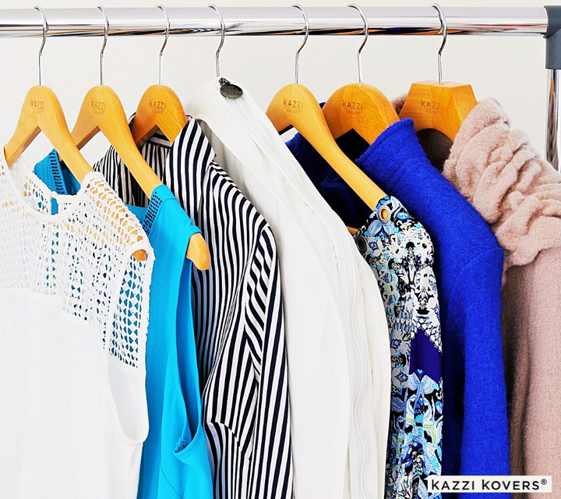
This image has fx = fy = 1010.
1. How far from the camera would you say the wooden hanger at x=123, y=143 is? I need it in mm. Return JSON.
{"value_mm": 1111}
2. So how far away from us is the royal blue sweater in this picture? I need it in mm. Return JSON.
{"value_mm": 1008}
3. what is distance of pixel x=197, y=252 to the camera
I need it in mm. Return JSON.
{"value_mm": 991}
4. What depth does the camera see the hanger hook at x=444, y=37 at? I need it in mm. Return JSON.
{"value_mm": 1150}
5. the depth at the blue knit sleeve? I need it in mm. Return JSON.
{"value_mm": 991}
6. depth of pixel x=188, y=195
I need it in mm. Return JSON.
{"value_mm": 1063}
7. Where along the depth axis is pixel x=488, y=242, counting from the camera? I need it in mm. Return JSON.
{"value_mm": 994}
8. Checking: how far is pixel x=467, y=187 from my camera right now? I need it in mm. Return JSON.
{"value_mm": 1056}
